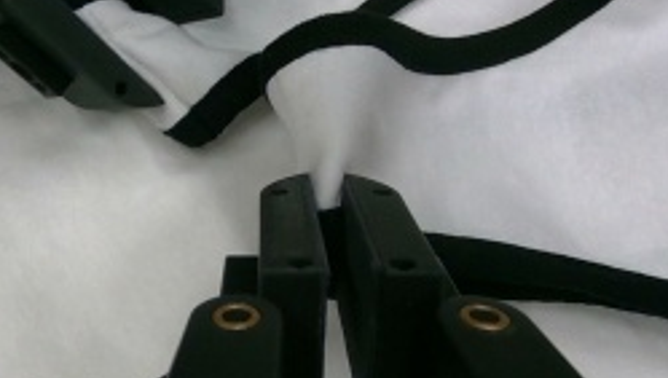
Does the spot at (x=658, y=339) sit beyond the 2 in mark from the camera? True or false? true
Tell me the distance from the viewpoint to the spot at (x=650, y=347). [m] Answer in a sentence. The estimated depth of the spot at (x=650, y=347) from the camera is 0.12 m.
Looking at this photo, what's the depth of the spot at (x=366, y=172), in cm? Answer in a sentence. From the lens, the spot at (x=366, y=172) is about 14 cm away.
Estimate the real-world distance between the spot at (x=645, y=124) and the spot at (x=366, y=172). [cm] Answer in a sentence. In the real scene, the spot at (x=645, y=124) and the spot at (x=366, y=172) are separated by 8 cm, point to point.
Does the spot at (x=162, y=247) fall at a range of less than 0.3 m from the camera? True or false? true
